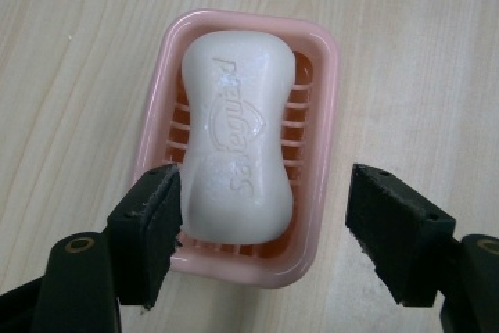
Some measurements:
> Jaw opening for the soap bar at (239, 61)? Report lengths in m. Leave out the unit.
0.036
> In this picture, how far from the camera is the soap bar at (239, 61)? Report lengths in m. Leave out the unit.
0.121
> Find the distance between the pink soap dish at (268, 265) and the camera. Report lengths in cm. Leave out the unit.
12.8
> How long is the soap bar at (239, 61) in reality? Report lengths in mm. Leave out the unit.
87
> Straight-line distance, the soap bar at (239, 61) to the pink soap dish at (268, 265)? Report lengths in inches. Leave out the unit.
3.4
